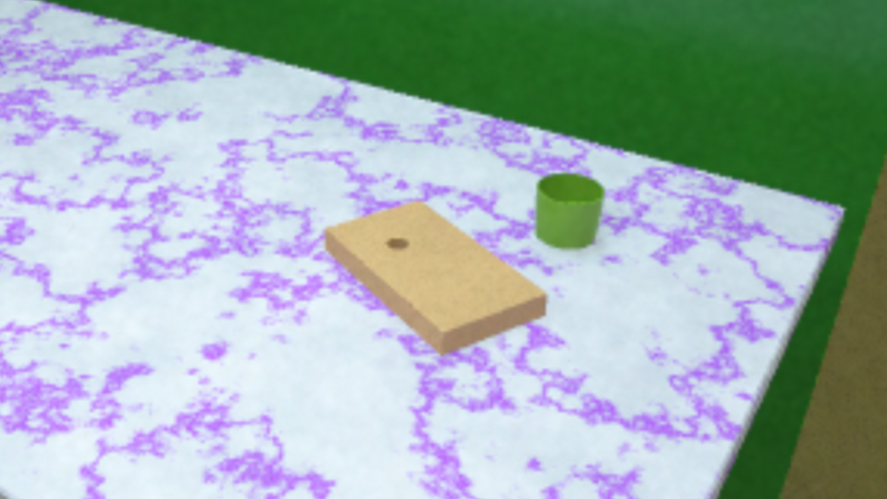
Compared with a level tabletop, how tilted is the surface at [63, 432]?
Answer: approx. 0°
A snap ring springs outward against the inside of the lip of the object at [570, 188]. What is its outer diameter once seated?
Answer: approx. 0.051 meters
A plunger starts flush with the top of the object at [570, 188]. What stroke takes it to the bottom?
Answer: approx. 0.035 meters
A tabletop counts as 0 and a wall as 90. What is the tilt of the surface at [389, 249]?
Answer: approx. 3°
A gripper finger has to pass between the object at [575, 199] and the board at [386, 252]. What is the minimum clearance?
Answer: approx. 0.063 meters
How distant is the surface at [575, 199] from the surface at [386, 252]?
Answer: approx. 0.178 meters
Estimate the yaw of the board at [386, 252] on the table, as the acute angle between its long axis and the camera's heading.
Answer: approx. 38°
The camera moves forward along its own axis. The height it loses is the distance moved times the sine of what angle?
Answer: approx. 31°
